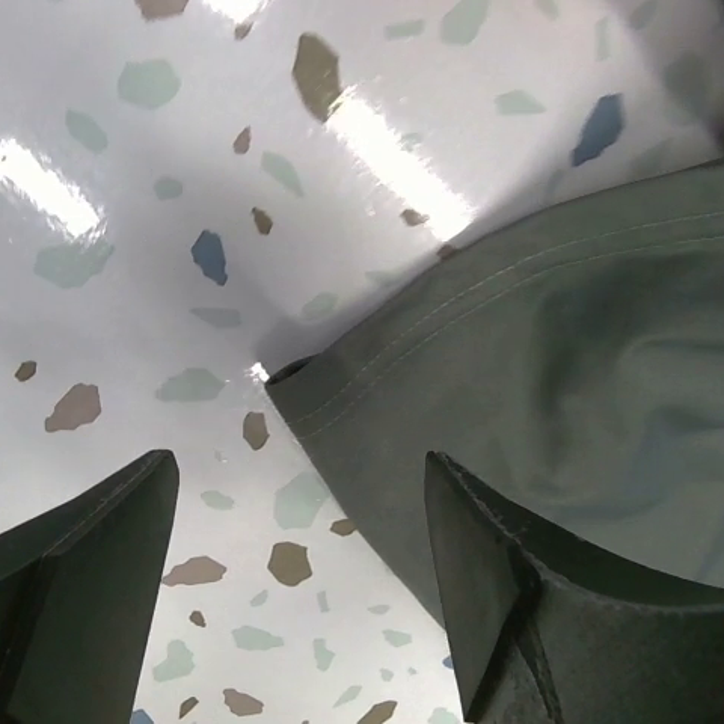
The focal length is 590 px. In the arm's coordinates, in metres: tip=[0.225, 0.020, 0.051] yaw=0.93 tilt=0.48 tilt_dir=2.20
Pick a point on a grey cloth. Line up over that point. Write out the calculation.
Grey cloth: at (601, 358)
Spot straight below the gripper: (282, 393)
Offset right in the picture ≈ 0.104 m
Offset up in the picture ≈ 0.010 m
Picture right, in the arm's axes = (cos(yaw), sin(yaw)) = (cos(0.93), sin(0.93)) = (0.598, 0.802)
Picture up, in the arm's axes = (-sin(yaw), cos(yaw)) = (-0.802, 0.598)
Move = offset right × picture right + offset up × picture up = 0.104 × (0.598, 0.802) + 0.010 × (-0.802, 0.598) = (0.054, 0.089) m
New position = tip + move = (0.225, 0.020) + (0.054, 0.089) = (0.279, 0.109) m
Length of the move = √(0.054² + 0.089²) = 0.104 m
Lined up already (within 0.02 m)? 0.104 ≥ 0.02, so no
